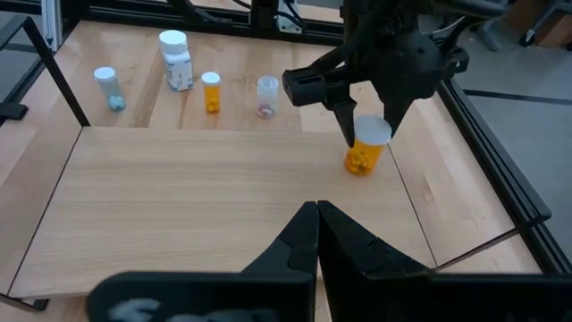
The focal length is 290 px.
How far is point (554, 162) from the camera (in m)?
1.920
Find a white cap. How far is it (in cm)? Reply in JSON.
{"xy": [374, 130], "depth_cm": 33.2}
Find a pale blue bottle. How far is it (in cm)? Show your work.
Location: (106, 87)
Endpoints: (101, 67), (122, 108)
Size in pixels = √((122 − 101)² + (108 − 67)²) = 46 px
Real size ≈ 6.3 cm
Depth = focal length × real size ÷ size in pixels = 290 × 6.3 ÷ 46 = 39.7 cm
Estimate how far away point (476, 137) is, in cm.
50.4
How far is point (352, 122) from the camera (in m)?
0.311
